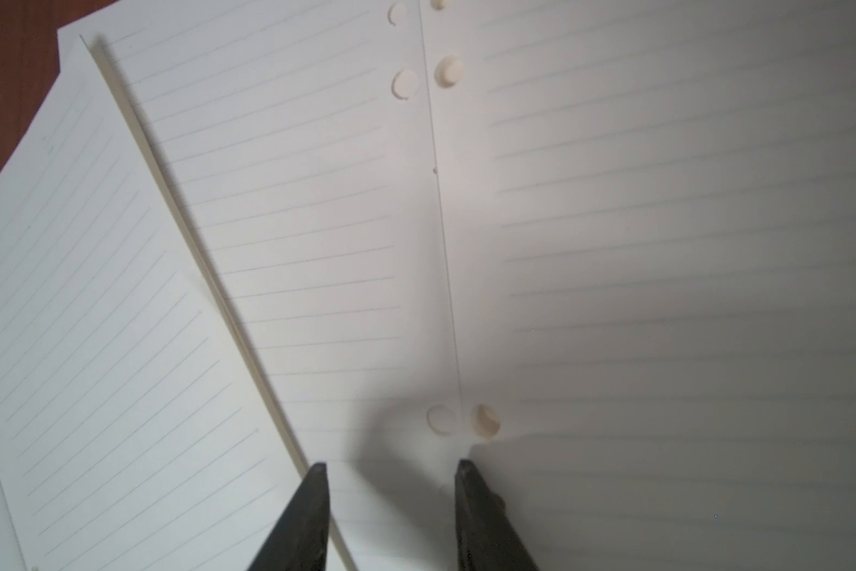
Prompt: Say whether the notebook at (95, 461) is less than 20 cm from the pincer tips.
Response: Yes.

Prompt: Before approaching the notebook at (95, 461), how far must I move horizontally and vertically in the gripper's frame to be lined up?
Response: 11.8 cm to the left / 3.3 cm down.

